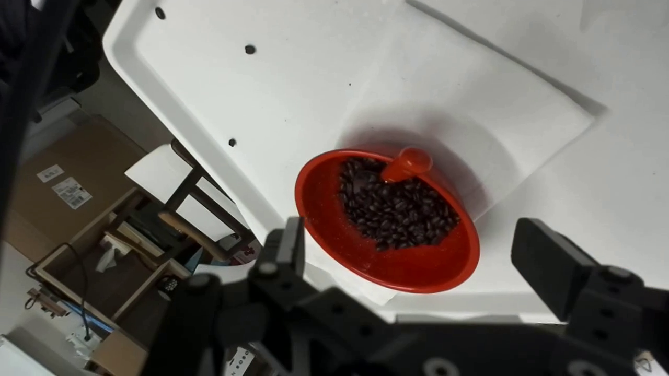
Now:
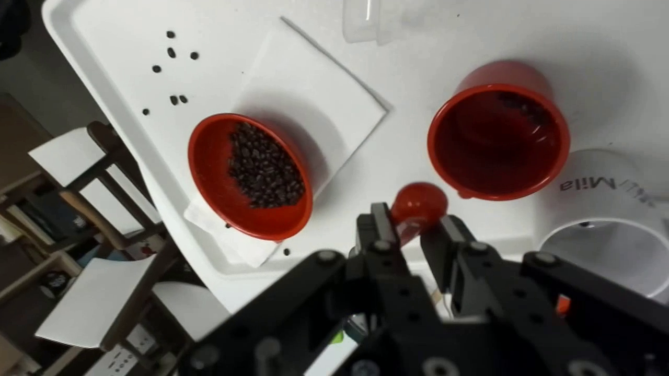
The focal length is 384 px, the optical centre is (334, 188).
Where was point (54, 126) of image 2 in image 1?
[142, 139]
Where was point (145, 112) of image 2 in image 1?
[231, 142]
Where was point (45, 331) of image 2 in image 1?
hidden
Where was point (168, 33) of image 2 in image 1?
[247, 48]
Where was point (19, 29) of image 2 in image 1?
[92, 58]
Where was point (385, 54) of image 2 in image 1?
[598, 25]
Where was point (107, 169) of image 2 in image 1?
[197, 183]
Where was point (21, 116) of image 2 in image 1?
[113, 134]
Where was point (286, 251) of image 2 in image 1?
hidden
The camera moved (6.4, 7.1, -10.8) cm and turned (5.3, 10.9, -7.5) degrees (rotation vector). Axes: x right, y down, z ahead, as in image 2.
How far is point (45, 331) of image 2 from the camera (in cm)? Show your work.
Match in image 1: hidden, so can't triangulate
Depth ≈ 120.1 cm
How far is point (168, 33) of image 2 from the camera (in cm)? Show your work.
Match in image 1: (247, 48)
Lens distortion: small
Corrected for the turn = (247, 48) rotated by (-5.3, -10.9, 7.5) degrees = (188, 65)
Shift in y = 65 - 33 = 32 px
Pixels from centre = 65 - 188 = -123 px
Depth = (focal length · move down - pixels from centre · move ahead) / shift = (384 · 7.1 - (-123) · (-10.8)) / 32 = (2726.4 - 1328.4) / 32 = 1398 / 32 = 43.7 cm
